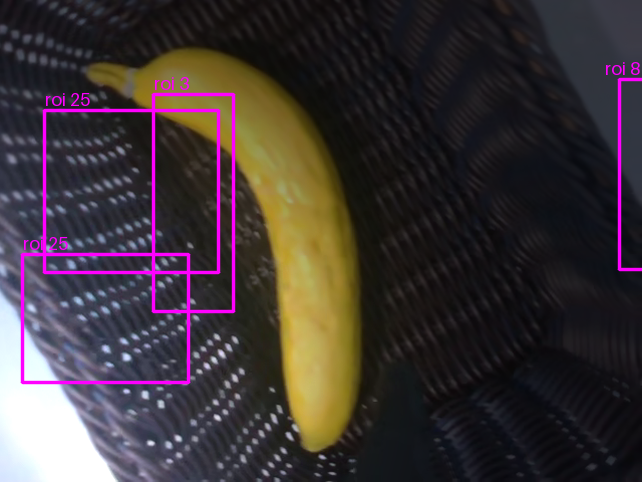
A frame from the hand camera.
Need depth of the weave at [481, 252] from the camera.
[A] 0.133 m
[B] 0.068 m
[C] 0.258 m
[C]
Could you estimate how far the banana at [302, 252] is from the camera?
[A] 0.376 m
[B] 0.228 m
[B]
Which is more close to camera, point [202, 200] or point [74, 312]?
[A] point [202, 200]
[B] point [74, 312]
[B]
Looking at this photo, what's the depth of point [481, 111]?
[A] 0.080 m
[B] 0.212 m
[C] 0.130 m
[B]
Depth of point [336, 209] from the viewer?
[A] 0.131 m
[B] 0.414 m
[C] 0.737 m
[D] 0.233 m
[D]
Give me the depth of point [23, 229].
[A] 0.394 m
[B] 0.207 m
[B]
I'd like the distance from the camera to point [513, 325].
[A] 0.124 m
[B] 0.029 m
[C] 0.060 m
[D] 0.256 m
[D]
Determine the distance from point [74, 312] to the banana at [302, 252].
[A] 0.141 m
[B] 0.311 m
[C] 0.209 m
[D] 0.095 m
[D]
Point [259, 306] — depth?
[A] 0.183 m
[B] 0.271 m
[B]
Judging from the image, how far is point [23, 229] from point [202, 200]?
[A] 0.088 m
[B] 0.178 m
[A]
